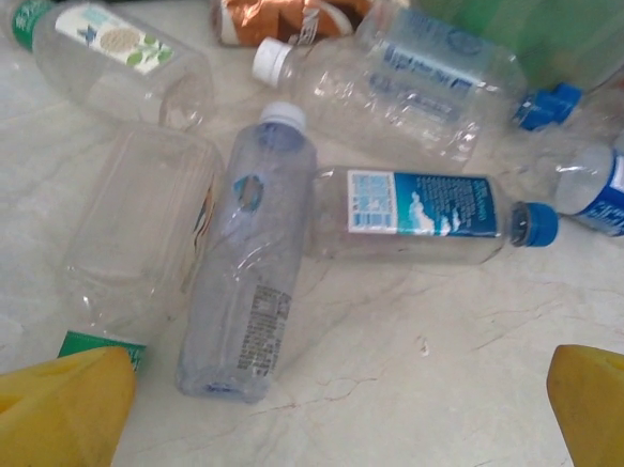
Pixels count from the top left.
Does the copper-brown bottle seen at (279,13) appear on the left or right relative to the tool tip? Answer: left
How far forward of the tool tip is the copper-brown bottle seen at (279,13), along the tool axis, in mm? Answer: approximately 272 mm
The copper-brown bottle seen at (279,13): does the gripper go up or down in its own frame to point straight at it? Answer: up
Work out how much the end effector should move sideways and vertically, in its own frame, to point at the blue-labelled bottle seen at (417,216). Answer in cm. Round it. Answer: 5 cm right, then 4 cm down
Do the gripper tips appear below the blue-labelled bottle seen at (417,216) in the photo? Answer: yes
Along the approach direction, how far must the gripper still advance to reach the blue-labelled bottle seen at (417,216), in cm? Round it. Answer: approximately 15 cm
